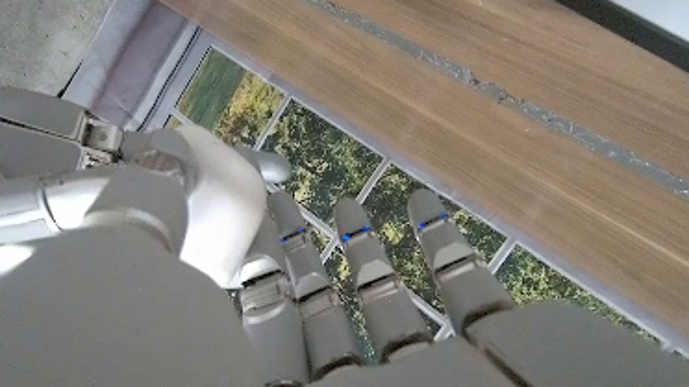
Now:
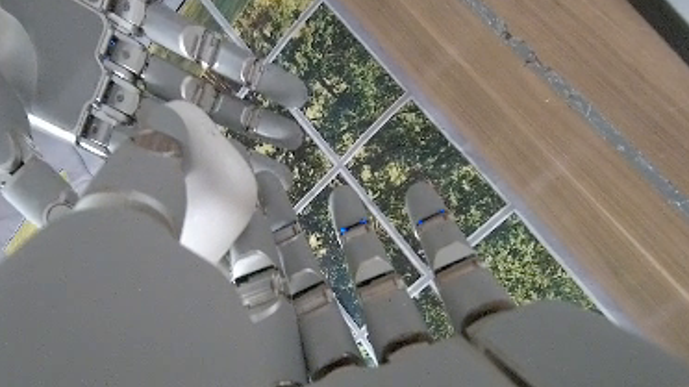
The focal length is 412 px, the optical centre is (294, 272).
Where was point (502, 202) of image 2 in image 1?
[503, 237]
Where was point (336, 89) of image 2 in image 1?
[318, 170]
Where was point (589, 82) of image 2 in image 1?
[566, 101]
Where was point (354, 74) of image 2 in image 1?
[333, 153]
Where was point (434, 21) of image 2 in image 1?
[401, 88]
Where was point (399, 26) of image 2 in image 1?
[367, 102]
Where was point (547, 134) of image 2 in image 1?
[533, 160]
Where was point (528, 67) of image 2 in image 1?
[502, 104]
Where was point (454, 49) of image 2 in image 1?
[425, 107]
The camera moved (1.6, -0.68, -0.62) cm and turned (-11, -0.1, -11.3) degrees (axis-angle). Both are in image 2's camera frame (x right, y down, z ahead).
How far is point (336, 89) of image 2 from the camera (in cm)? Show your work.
Match in image 1: (318, 170)
Lens distortion: small, but non-square pixels can throw off triangulation
Estimated depth ~ 59.4 cm
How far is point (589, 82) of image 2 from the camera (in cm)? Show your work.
Match in image 1: (566, 101)
Lens distortion: small, but non-square pixels can throw off triangulation
Estimated depth ~ 24.3 cm
